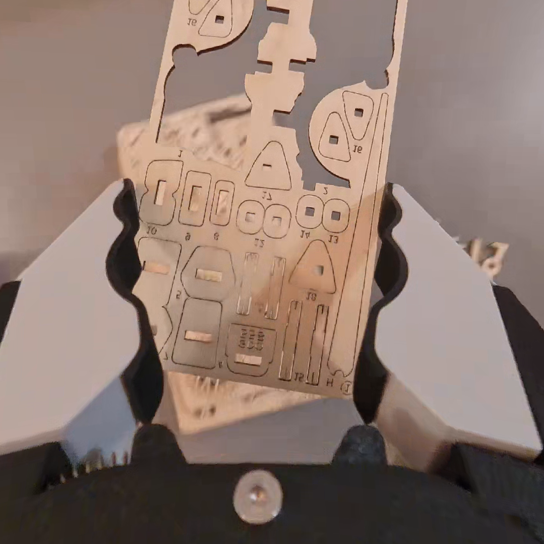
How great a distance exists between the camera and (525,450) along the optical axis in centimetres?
6.4

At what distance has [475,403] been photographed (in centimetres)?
6.9

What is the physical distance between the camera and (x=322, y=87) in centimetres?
14.6

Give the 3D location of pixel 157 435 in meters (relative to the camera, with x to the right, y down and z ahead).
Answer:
(-0.017, 0.023, 0.063)

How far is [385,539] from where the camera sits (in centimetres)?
5.1

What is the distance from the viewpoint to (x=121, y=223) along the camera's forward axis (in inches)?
4.15

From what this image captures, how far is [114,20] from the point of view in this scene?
24.3 cm

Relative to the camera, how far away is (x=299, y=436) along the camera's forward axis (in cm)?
23.8

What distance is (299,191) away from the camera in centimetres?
14.7

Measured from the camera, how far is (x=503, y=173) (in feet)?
0.780

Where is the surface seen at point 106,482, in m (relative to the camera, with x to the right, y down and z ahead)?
(-0.021, 0.026, 0.055)
